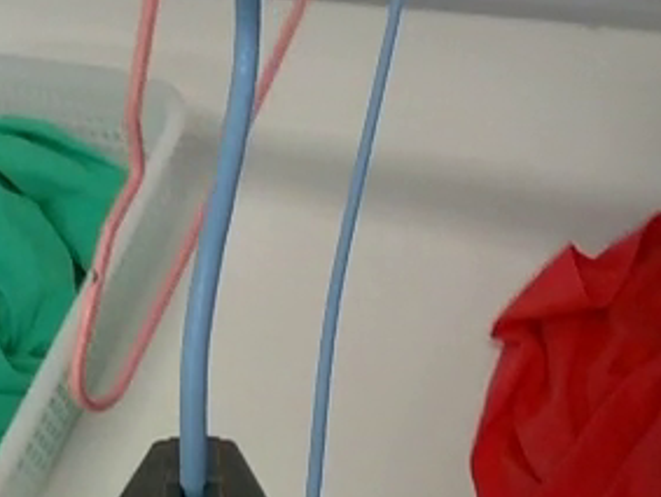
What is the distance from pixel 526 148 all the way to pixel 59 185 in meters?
0.32

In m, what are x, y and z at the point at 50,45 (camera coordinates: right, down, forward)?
(-0.251, -0.182, 0.812)

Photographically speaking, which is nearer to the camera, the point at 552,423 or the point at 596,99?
the point at 552,423

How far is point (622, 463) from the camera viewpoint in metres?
0.48

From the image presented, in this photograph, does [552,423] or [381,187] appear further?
[381,187]

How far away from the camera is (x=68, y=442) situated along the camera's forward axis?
0.58 m

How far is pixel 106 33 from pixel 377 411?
0.44 metres

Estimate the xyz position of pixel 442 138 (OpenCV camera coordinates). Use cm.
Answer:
(7.6, -7.6, 67.3)

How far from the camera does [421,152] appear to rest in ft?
2.19

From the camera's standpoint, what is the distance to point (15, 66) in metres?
0.65

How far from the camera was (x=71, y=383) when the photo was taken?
52.1 cm

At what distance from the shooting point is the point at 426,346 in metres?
0.58

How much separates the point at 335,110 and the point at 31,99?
22.4 cm

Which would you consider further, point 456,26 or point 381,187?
point 456,26

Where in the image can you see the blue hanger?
(213,250)

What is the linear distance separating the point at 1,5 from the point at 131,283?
397 mm

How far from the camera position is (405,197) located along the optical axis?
2.130ft

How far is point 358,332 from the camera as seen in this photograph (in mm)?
595
